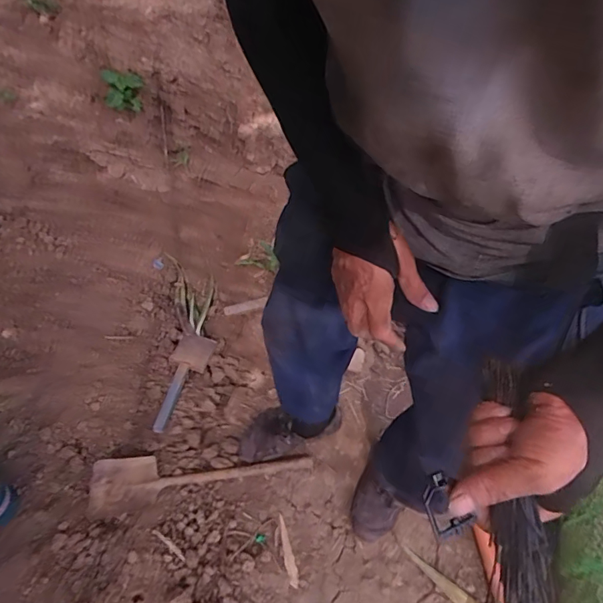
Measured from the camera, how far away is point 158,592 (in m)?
0.945

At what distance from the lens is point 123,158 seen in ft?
5.031

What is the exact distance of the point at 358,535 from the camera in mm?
1015

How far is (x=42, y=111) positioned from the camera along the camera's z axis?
1.509 m

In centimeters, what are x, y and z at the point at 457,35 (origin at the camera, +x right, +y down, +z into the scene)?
(7.0, -11.9, 20.8)

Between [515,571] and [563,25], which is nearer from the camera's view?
[563,25]

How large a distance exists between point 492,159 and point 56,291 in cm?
130.1

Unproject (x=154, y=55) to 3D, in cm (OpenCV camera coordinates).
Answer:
(-42.9, -71.6, 135.4)

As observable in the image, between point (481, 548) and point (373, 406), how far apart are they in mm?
381

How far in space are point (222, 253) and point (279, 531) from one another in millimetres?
824

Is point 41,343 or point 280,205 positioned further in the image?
point 280,205

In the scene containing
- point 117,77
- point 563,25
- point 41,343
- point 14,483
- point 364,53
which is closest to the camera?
point 563,25

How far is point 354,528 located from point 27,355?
36.82 inches

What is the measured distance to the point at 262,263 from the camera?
140.1 cm

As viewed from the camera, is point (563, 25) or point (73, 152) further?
point (73, 152)

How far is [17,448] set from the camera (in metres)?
1.103

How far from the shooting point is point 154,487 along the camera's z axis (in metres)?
1.059

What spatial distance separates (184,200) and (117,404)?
67.6 cm

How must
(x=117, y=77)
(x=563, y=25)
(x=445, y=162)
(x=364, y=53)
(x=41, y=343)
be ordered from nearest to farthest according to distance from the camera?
(x=563, y=25), (x=364, y=53), (x=445, y=162), (x=41, y=343), (x=117, y=77)

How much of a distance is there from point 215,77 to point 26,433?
110.0 cm

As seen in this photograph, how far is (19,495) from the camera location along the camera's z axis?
107.8 centimetres

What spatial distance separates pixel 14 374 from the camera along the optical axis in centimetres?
120.1

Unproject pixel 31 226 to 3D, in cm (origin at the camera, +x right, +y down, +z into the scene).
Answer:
(-91.1, -25.2, 157.0)
